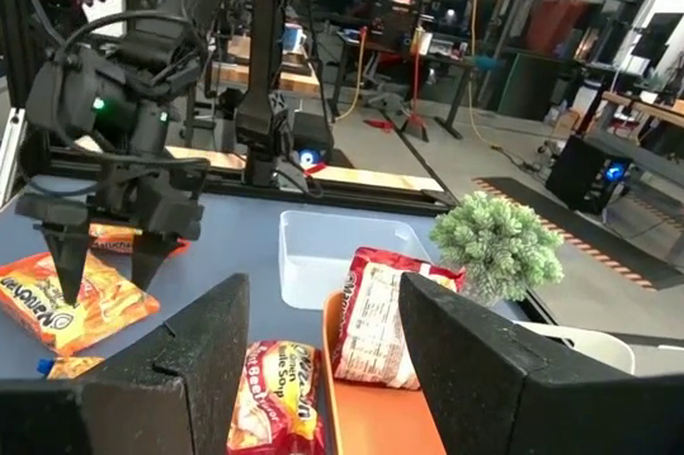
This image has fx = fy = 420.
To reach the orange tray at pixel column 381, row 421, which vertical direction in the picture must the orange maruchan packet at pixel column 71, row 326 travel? Down.
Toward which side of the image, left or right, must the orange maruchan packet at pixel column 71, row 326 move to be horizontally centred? Right.
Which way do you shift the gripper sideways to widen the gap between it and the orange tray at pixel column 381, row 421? Left.
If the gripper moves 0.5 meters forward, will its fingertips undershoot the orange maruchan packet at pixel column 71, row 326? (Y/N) N.
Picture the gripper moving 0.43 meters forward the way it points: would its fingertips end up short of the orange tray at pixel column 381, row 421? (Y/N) N.
